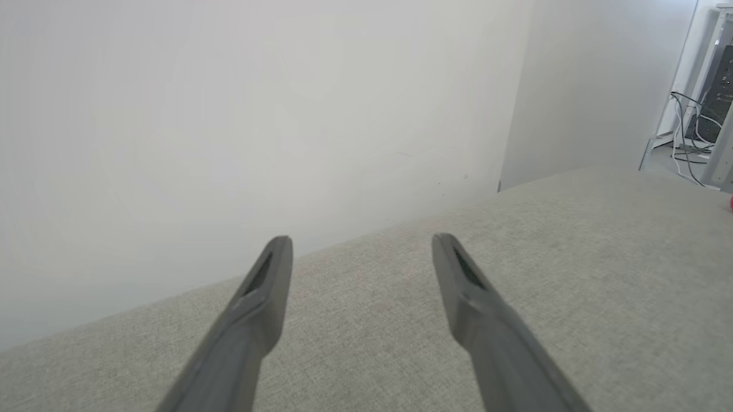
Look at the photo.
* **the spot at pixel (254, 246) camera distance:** 42.5 cm.
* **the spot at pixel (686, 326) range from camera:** 21.7 cm.
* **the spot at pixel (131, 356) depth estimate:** 21.4 cm.
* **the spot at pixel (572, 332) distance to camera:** 21.4 cm.
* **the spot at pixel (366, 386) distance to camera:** 18.8 cm.
